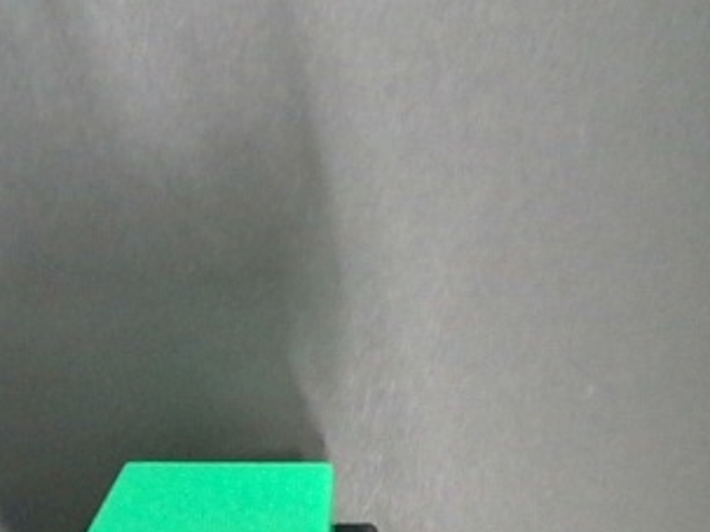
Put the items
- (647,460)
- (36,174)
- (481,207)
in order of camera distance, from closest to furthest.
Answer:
(36,174) < (481,207) < (647,460)

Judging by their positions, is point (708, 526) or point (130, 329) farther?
point (708, 526)

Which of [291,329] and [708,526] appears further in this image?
[708,526]

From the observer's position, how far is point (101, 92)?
0.143 meters

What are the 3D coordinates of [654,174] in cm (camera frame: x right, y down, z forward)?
(5.5, -1.7, 17.1)

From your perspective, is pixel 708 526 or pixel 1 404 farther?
pixel 708 526

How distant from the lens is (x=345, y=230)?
0.159 metres

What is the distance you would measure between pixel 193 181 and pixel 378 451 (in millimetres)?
62

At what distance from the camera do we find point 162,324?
0.155m

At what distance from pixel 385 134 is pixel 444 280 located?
0.029 meters

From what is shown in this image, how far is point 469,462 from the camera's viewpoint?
177 millimetres

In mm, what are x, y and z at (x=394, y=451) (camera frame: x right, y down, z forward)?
(7, 35, 172)

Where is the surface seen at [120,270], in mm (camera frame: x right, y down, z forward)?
(-40, 1, 151)

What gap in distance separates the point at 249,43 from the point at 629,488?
0.116 m

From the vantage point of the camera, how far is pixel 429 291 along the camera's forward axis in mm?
166

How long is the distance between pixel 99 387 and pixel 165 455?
0.058ft

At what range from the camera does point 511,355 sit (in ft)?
0.568

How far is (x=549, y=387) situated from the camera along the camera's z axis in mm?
177

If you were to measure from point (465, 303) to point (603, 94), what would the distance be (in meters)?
0.044

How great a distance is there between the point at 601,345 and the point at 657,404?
1.9 cm

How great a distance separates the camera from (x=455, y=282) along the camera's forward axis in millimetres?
167

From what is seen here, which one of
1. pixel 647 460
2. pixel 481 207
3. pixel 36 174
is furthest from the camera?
pixel 647 460

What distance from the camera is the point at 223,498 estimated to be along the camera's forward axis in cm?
14.5
